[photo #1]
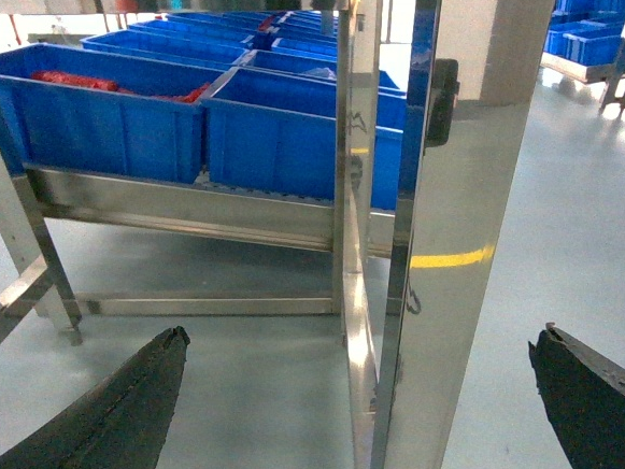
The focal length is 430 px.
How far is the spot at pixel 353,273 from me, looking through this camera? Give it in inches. Approx. 31.1 inches.
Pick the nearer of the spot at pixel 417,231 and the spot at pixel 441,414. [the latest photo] The spot at pixel 417,231.
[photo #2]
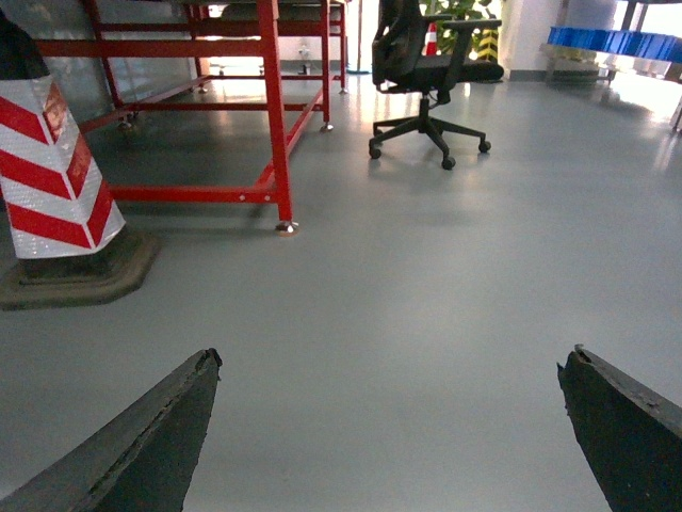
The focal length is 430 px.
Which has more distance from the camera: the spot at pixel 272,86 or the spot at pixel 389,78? The spot at pixel 389,78.
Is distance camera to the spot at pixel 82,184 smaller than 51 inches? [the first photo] Yes.
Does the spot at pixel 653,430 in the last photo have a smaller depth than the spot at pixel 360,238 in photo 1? Yes.
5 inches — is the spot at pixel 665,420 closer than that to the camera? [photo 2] Yes.
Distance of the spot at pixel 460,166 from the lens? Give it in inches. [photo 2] Approx. 80.3 inches.
